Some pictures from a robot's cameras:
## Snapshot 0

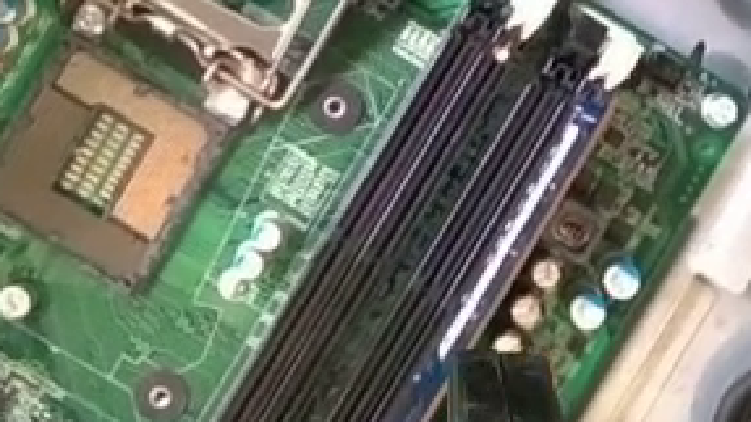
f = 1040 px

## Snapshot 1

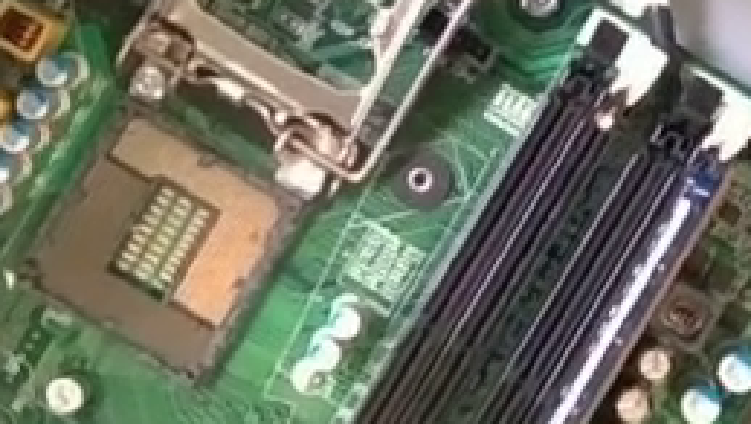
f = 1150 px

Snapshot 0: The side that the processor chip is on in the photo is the left.
